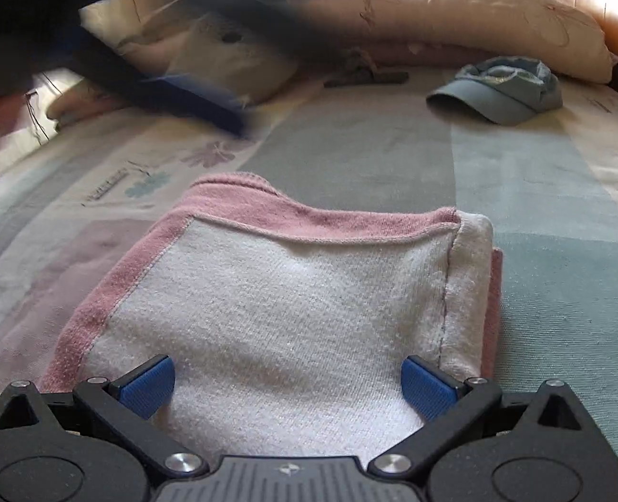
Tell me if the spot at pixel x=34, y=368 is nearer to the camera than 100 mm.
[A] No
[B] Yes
A
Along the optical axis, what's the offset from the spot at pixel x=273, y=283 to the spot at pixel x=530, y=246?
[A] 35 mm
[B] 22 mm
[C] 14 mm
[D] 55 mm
A
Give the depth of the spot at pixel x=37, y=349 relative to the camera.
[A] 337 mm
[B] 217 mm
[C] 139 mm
B
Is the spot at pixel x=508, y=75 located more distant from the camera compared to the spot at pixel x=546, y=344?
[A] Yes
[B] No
A
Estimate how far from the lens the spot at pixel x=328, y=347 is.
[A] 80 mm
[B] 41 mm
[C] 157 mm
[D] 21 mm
C
